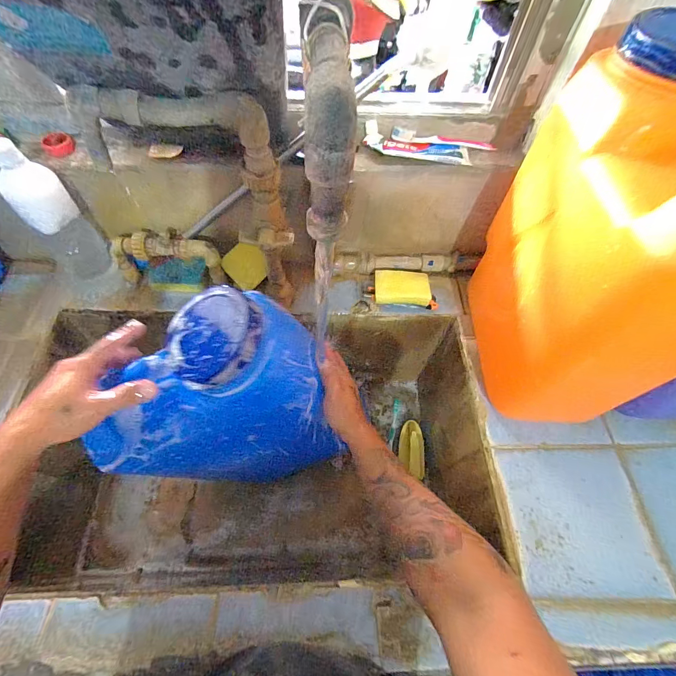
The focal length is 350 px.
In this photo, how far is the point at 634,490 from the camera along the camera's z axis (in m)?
0.533

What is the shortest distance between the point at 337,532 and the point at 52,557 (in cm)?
55.9

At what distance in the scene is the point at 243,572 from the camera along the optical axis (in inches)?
27.17

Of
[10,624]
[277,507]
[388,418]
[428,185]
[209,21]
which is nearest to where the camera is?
[209,21]

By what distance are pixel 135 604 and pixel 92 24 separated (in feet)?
1.990

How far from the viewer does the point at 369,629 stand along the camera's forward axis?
1.362 ft

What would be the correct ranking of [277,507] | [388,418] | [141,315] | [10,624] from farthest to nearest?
[388,418], [277,507], [141,315], [10,624]

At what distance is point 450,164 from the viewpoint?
57.1cm

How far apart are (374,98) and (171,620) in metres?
0.792

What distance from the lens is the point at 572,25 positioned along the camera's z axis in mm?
471

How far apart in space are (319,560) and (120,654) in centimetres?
39.5

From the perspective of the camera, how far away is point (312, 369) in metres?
0.473

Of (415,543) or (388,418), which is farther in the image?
(388,418)

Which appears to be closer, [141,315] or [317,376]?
[317,376]

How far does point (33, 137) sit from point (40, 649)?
71.9cm

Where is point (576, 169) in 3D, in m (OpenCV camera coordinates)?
(0.258, -0.181, 0.389)

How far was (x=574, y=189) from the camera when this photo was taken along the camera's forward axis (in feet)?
1.275

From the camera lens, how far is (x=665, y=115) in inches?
13.77

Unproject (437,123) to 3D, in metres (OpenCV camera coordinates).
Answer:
(0.158, -0.342, 0.572)

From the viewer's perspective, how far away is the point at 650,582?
18.20 inches

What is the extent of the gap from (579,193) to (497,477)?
39.2 centimetres

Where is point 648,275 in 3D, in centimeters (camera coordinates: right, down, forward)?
(26.5, -5.3, 30.5)

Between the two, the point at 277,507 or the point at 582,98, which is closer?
the point at 582,98
